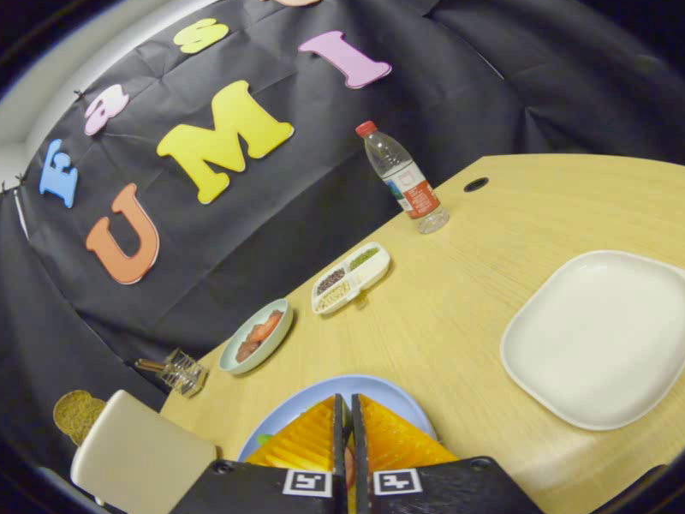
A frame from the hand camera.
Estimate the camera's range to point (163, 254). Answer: 734 mm
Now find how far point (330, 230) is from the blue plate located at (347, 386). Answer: 605 mm
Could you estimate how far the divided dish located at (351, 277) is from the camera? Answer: 478 mm
